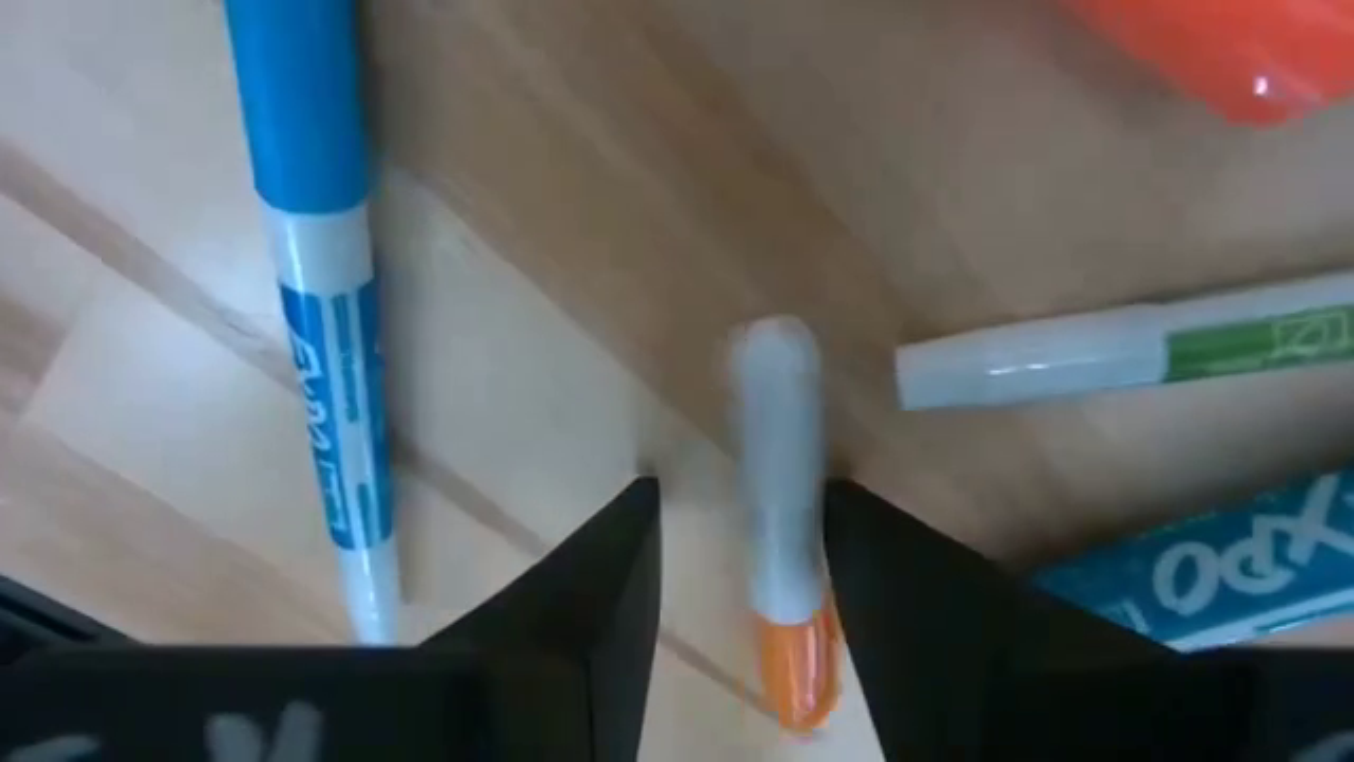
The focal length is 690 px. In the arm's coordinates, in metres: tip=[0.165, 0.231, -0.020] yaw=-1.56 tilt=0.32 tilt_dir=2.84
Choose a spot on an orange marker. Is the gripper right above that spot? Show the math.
Orange marker: at (777, 388)
Spot straight below the gripper: (748, 500)
Gap right in the image ~ 0.001 m
Gap up in the image ~ 0.029 m
Image right, in the arm's axes = (cos(yaw), sin(yaw)) = (cos(-1.56), sin(-1.56)) = (0.011, -1.000)
Image up, in the arm's axes = (-sin(yaw), cos(yaw)) = (1.000, 0.011)
Move = gap right * image right + gap up * image up = 0.001 * (0.011, -1.000) + 0.029 * (1.000, 0.011) = (0.029, -0.001) m
New position = tip + move = (0.165, 0.231) + (0.029, -0.001) = (0.194, 0.230) m
Length of the move = sqrt(0.029**2 + (-0.001)**2) = 0.029 m
Lined up (within 0.02 m)? 0.029 >= 0.02, so no
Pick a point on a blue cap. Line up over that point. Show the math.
Blue cap: at (293, 34)
Spot straight below the gripper: (748, 500)
Gap right in the image ~ -0.045 m
Gap up in the image ~ 0.069 m
Image right, in the arm's axes = (cos(yaw), sin(yaw)) = (cos(-1.56), sin(-1.56)) = (0.011, -1.000)
Image up, in the arm's axes = (-sin(yaw), cos(yaw)) = (1.000, 0.011)
Move = gap right * image right + gap up * image up = -0.045 * (0.011, -1.000) + 0.069 * (1.000, 0.011) = (0.069, 0.046) m
New position = tip + move = (0.165, 0.231) + (0.069, 0.046) = (0.234, 0.277) m
Length of the move = sqrt(0.069**2 + 0.046**2) = 0.083 m
Already lined up (within 0.02 m)? 0.083 >= 0.02, so no
